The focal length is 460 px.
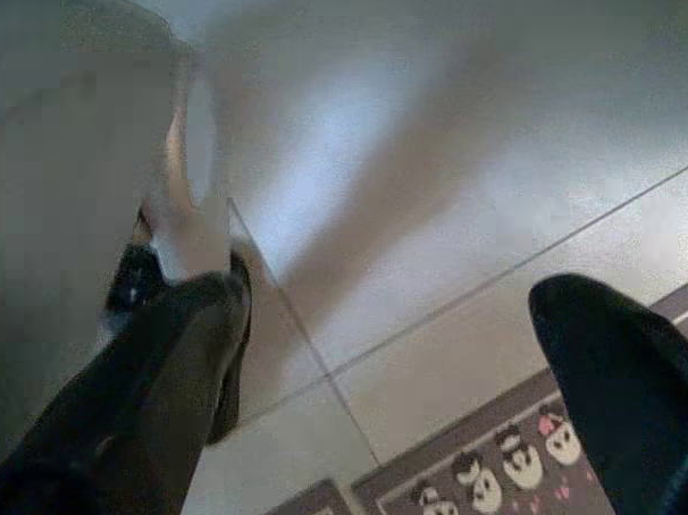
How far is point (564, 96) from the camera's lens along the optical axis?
1.692 ft

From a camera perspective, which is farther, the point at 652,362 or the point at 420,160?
the point at 420,160

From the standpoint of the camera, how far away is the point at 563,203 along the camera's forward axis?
0.53m

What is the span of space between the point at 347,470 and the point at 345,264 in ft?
0.81

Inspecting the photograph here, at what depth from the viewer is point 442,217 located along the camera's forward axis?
0.53 m

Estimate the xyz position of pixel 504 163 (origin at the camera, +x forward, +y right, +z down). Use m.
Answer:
(0.521, 0.183, -0.107)

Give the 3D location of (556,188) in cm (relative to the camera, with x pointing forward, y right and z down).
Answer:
(53.0, 24.7, -8.0)

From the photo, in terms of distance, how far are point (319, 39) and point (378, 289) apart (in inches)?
11.05

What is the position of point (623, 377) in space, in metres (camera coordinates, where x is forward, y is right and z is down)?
(0.072, 0.044, 0.019)

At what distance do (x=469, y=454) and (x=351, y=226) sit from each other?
1.014 feet

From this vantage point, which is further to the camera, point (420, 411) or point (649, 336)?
point (420, 411)

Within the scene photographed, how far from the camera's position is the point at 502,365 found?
0.55m

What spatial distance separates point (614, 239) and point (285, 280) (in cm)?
39.6

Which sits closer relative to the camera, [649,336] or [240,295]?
[649,336]

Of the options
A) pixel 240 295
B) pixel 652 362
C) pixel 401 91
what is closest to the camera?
pixel 652 362

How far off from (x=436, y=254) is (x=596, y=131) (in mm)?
234

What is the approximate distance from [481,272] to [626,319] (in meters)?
0.48

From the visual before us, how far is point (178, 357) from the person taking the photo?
72mm

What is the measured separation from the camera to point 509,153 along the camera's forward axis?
0.52 m

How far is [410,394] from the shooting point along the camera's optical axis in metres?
0.55

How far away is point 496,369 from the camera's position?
55.0cm

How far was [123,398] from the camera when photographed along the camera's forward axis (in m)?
0.06

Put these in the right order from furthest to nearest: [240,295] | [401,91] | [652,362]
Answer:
1. [401,91]
2. [240,295]
3. [652,362]
